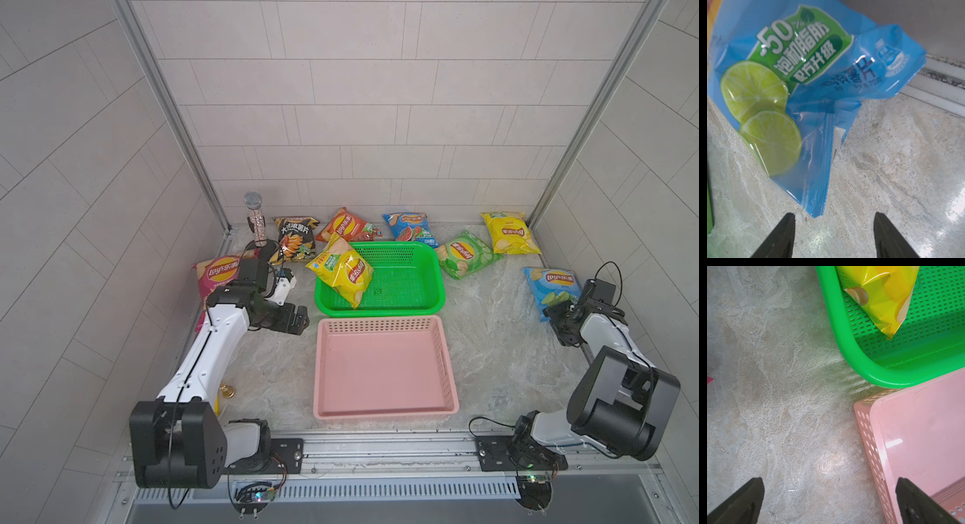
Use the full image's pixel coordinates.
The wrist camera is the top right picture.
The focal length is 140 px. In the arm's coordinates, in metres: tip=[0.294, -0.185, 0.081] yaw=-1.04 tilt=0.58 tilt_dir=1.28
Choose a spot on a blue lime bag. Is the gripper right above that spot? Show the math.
Blue lime bag: at (777, 89)
Spot straight below the gripper: (861, 182)
Offset right in the image ≈ -0.033 m
Offset up in the image ≈ 0.078 m
Image right, in the arm's axes = (cos(yaw), sin(yaw)) = (cos(-1.04), sin(-1.04)) = (0.506, -0.862)
Image up, in the arm's axes = (-sin(yaw), cos(yaw)) = (0.862, 0.506)
Move = offset right × image right + offset up × image up = -0.033 × (0.506, -0.862) + 0.078 × (0.862, 0.506) = (0.051, 0.068) m
Target = tip + move = (0.294, -0.185) + (0.051, 0.068) = (0.345, -0.117) m
Distance to move = √(0.051² + 0.068²) = 0.085 m
Lined up (within 0.02 m)? 0.085 ≥ 0.02, so no
